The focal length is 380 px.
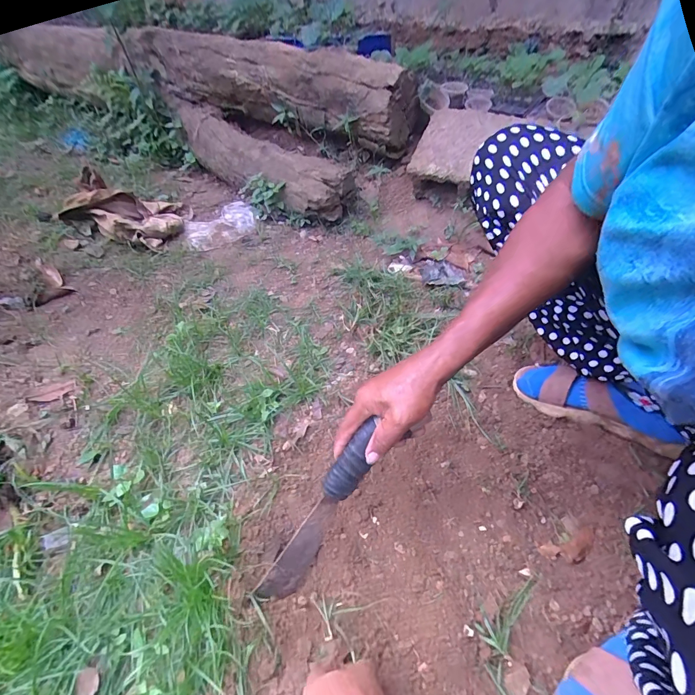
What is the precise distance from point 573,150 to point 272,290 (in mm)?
594

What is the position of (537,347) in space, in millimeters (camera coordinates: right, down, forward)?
(351, 0, 705)

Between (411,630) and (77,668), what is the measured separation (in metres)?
0.335

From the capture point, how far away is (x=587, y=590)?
42.6 cm

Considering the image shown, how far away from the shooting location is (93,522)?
0.486 m

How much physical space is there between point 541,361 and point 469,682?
19.83 inches

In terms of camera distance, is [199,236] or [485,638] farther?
[199,236]

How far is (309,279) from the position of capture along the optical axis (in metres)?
0.874

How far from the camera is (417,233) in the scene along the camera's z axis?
3.170ft

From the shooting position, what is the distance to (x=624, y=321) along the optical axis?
0.827ft

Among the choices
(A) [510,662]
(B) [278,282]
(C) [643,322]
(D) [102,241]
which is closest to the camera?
(C) [643,322]

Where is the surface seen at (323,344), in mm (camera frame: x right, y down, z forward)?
(-45, -6, 714)

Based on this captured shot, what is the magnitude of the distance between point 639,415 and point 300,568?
0.478 metres

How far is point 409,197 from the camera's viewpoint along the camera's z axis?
3.366 ft

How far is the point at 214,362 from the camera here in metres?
0.656

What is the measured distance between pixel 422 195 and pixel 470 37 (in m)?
0.971

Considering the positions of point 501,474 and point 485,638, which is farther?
point 501,474

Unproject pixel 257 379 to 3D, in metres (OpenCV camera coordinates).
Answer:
(-0.151, 0.054, 0.640)

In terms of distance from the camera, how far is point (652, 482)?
1.667ft

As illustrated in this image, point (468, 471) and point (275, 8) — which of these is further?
point (275, 8)

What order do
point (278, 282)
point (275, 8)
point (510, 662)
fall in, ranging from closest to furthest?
point (510, 662) < point (278, 282) < point (275, 8)

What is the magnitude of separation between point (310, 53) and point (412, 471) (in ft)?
3.749

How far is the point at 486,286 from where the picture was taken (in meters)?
0.368
